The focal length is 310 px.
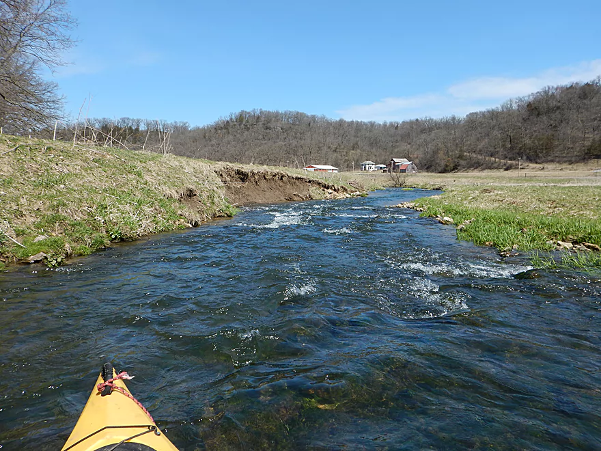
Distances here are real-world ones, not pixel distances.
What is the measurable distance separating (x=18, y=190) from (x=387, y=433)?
1179 centimetres

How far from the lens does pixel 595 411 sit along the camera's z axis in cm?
318

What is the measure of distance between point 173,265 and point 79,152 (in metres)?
9.35

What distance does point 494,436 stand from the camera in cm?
291

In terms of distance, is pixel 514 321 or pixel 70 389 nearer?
pixel 70 389

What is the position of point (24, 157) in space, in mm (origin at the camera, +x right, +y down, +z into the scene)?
(-9876, -2435, 11117)

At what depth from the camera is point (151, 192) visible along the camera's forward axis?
45.4ft

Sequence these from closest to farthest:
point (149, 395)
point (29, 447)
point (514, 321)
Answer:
point (29, 447) < point (149, 395) < point (514, 321)

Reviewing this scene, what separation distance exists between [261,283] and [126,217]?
6941mm

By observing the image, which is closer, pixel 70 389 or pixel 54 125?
pixel 70 389

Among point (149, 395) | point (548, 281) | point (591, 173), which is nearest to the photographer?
point (149, 395)

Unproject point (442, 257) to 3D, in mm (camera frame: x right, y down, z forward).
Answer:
(4214, 940, 9180)

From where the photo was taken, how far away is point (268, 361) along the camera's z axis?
13.5 feet

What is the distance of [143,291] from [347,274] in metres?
4.62

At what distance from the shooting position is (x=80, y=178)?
1159 centimetres

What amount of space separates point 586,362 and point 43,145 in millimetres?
17323

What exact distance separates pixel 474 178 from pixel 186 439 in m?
64.6

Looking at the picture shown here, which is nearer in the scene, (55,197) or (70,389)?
(70,389)

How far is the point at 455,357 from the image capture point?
163 inches

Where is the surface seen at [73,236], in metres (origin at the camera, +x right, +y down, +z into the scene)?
(-6.59, 0.31, 9.00)

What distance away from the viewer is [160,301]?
5.91 m

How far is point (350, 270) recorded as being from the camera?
8.05m

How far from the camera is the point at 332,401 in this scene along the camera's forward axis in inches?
134
